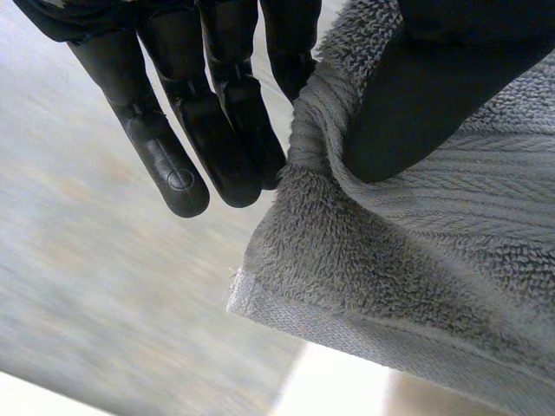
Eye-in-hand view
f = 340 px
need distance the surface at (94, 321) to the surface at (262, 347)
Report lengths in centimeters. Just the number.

25.9

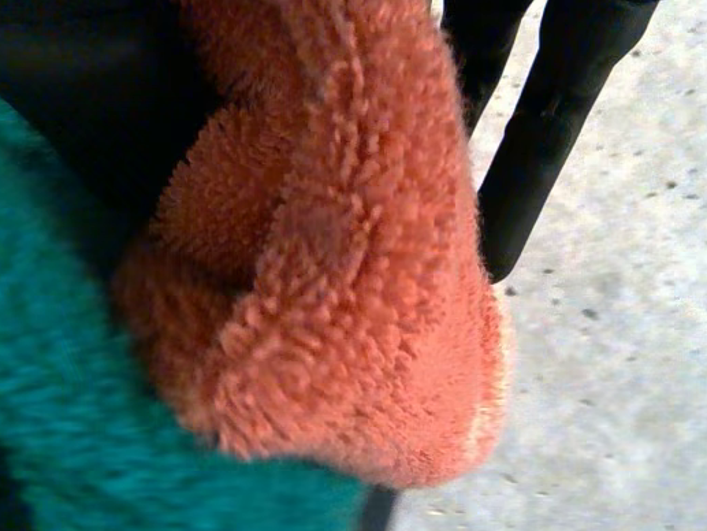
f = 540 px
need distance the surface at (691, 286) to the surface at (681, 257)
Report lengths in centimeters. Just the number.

2.7

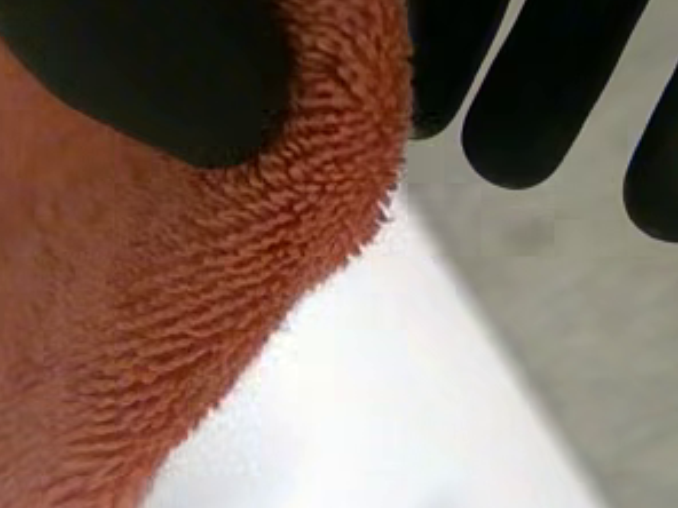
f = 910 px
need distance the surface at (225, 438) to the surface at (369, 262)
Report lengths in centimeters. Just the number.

24.1

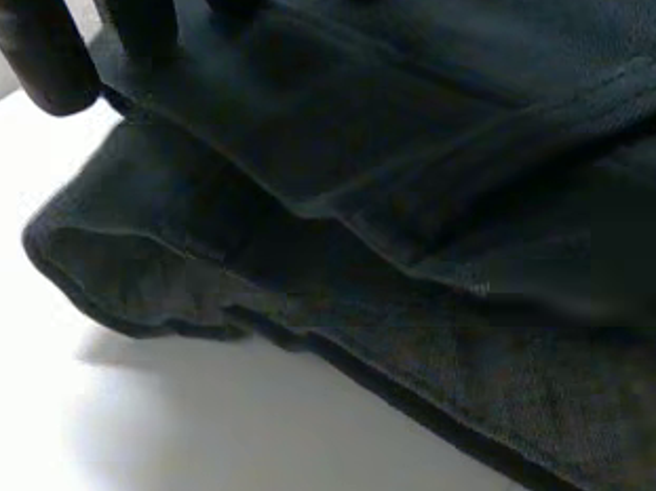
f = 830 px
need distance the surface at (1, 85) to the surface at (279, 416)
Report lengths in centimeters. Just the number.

39.9

